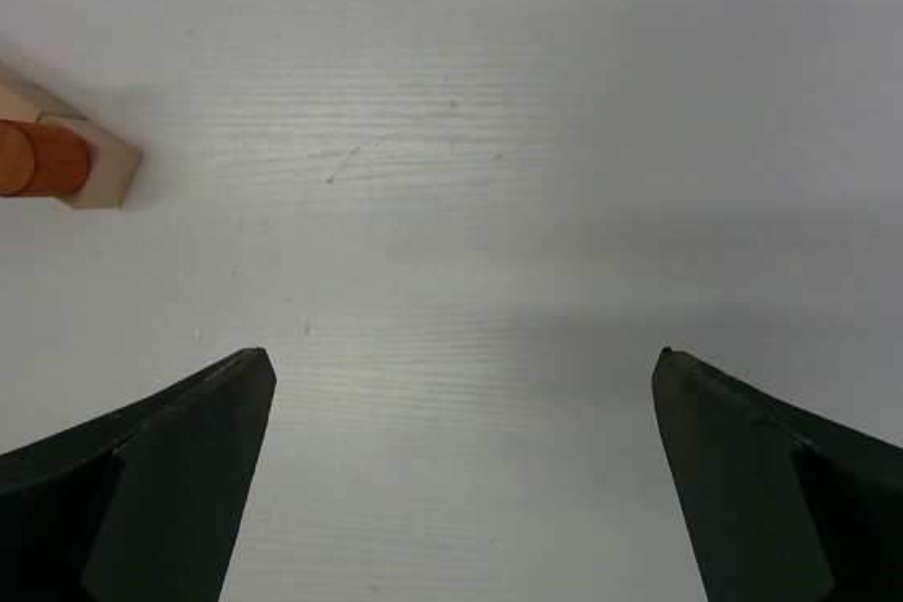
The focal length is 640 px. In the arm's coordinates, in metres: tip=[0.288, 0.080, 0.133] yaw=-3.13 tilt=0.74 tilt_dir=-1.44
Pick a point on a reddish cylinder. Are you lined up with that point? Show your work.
Reddish cylinder: pixel (30, 158)
Going straight down, the gripper lands at: (494, 285)
Gap right in the picture ≈ -0.168 m
Gap up in the picture ≈ 0.054 m
Picture right, in the arm's axes = (cos(yaw), sin(yaw)) = (cos(-3.13), sin(-3.13)) = (-1.000, -0.012)
Picture up, in the arm's axes = (-sin(yaw), cos(yaw)) = (0.012, -1.000)
Move = gap right × picture right + gap up × picture up = -0.168 × (-1.000, -0.012) + 0.054 × (0.012, -1.000) = (0.169, -0.052) m
Target = tip + move = (0.288, 0.080) + (0.169, -0.052) = (0.457, 0.028) m
Length of the move = √(0.169² + (-0.052)²) = 0.177 m
Lined up (within 0.02 m)? 0.177 ≥ 0.02, so no
